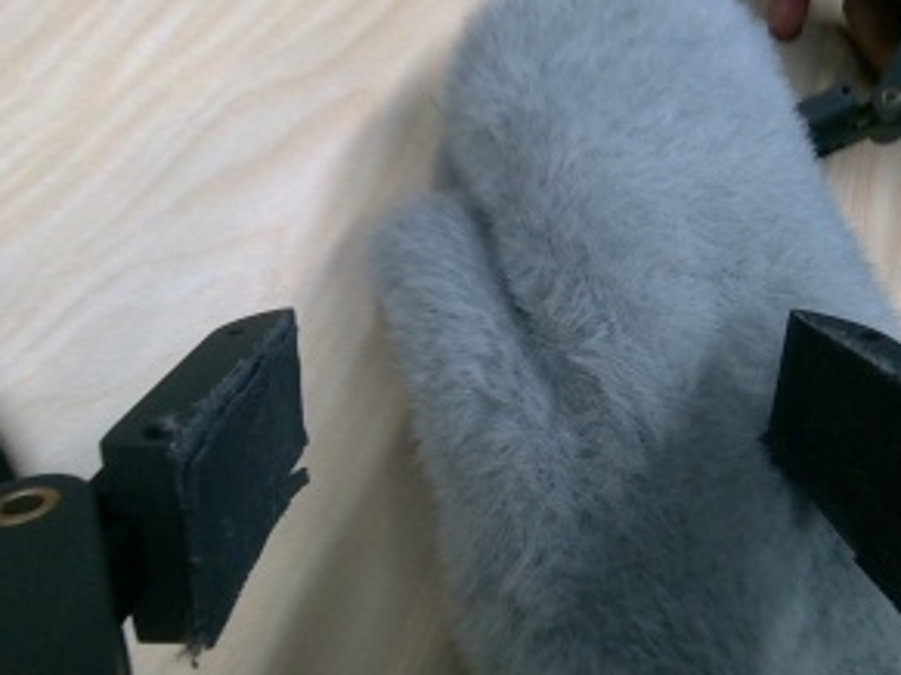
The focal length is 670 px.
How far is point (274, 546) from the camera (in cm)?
13.9
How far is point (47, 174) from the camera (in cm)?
16.1
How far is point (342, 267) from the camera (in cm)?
17.2
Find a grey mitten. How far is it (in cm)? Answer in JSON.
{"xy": [614, 249], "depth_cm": 13.3}
